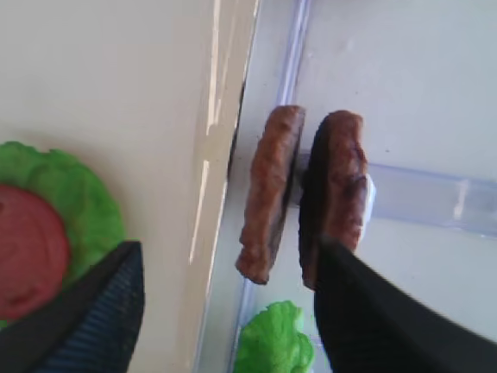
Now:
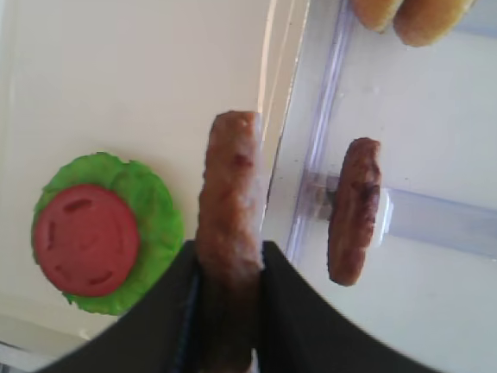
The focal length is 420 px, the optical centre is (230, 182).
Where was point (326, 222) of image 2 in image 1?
[296, 207]
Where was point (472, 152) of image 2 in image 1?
[462, 119]
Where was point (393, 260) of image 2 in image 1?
[373, 247]
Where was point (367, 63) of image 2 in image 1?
[338, 13]
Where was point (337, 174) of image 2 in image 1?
[307, 150]
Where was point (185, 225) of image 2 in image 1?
[127, 225]
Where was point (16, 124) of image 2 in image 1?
out of view
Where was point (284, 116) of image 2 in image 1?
[240, 84]
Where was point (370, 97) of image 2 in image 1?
[343, 57]
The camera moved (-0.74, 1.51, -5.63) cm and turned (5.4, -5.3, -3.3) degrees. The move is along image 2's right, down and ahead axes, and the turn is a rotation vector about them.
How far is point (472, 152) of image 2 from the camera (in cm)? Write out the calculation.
In image 1: (462, 119)
Lens distortion: small
Without the rotation = (462, 119) rotated by (-5.4, 5.3, 3.3) degrees = (516, 172)
Shift in x = 516 - 472 = 44 px
Pixels from centre = 516 - 230 = 286 px
Depth = (focal length * move right - pixels from centre * move ahead) / shift = (420 * (-0.74) - 286 * (-5.63)) / 44 = (-310.8 - (-1610.18)) / 44 = 1299.38 / 44 = 29.5 cm
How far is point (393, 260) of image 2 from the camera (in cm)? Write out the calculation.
In image 1: (373, 247)
Lens distortion: small
Without the rotation = (373, 247) rotated by (-5.4, 5.3, 3.3) degrees = (416, 301)
Shift in y = 301 - 260 = 41 px
Pixels from centre = 301 - 182 = 119 px
Depth = (focal length * move down - pixels from centre * move ahead) / shift = (420 * 1.51 - 119 * (-5.63)) / 41 = (634.2 - (-669.97)) / 41 = 1304.17 / 41 = 31.8 cm
